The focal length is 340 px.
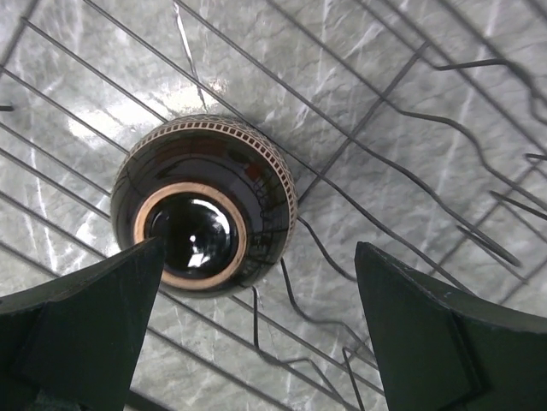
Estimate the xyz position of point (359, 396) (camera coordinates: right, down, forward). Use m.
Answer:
(0.078, 0.169, 0.298)

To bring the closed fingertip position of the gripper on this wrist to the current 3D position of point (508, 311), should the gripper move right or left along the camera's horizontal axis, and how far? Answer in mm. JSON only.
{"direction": "right", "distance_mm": 59}

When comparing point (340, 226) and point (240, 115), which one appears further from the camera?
point (340, 226)

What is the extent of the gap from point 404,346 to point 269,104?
174 millimetres

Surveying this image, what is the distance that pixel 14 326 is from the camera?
0.06 meters

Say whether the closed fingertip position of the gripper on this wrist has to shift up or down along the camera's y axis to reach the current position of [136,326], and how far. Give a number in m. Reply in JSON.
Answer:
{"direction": "down", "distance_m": 0.025}

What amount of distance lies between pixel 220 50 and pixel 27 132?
0.14 meters

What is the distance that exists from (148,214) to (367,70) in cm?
16.6

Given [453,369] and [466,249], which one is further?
[466,249]

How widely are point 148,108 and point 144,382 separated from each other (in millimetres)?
229

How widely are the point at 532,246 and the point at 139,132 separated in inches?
12.10

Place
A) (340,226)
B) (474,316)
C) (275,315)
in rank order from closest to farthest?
(474,316), (340,226), (275,315)

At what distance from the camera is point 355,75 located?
221mm

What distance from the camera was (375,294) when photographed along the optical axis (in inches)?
4.74

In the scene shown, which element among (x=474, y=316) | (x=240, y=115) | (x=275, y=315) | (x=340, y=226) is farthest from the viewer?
(x=275, y=315)

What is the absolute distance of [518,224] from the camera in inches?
10.02

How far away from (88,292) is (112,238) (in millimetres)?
176

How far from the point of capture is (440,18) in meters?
0.21

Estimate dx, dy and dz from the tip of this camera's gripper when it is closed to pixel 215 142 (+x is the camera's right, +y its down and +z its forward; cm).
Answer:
(-2.3, -5.1, 2.2)

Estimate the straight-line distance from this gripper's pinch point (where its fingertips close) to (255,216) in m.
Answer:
0.02

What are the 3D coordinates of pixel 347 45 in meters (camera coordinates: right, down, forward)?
(0.049, -0.105, 0.216)

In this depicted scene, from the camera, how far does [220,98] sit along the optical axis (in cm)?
22.3

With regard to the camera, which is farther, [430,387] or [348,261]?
[348,261]

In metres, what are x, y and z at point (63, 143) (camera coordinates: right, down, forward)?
(-0.144, -0.044, 0.228)

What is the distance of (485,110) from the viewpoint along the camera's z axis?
0.23m

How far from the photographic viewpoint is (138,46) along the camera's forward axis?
0.21 metres

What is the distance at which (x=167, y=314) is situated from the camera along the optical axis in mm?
269
